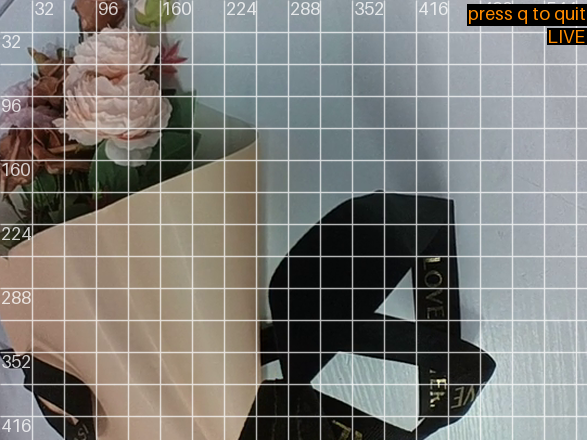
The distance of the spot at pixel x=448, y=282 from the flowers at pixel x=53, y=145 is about 25.8 centimeters.
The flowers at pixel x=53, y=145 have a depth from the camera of 21.1 centimeters.
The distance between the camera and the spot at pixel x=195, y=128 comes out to 23.5 centimeters.
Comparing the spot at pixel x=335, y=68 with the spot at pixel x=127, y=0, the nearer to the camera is the spot at pixel x=335, y=68.
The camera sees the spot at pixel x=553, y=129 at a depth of 16.1 centimeters.
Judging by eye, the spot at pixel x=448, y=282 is 18.7 centimeters from the camera.
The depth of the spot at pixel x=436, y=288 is 18.9 centimeters.
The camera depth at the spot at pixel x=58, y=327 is 20.9 centimeters.
